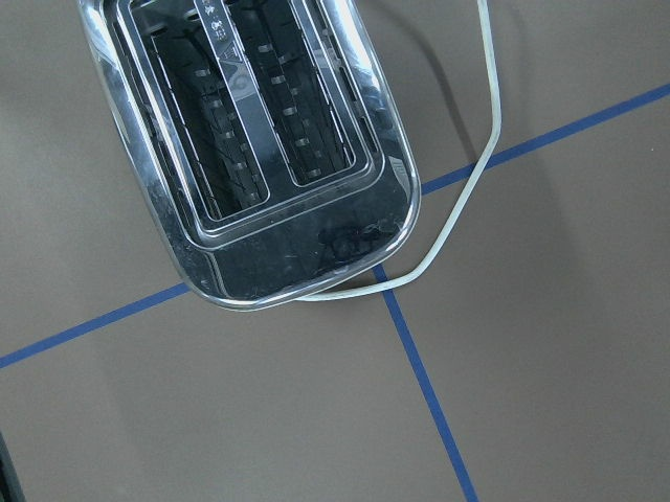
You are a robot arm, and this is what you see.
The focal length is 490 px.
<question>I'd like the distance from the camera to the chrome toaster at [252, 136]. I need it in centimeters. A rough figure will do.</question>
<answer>Approx. 28 centimeters.</answer>
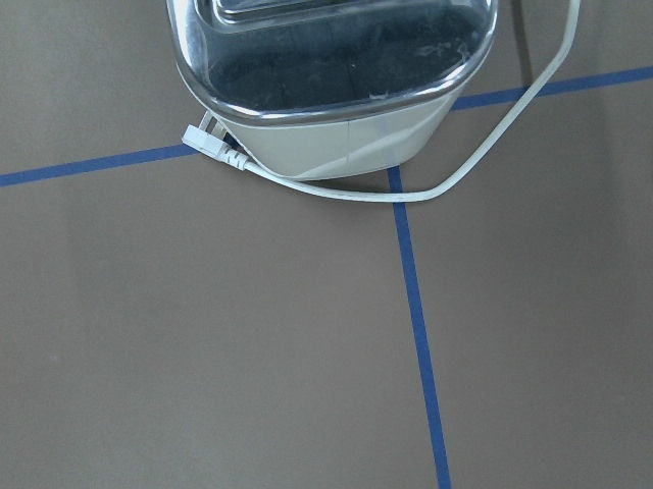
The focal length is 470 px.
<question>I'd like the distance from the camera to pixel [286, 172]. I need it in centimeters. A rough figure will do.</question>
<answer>Approx. 34 centimeters.</answer>
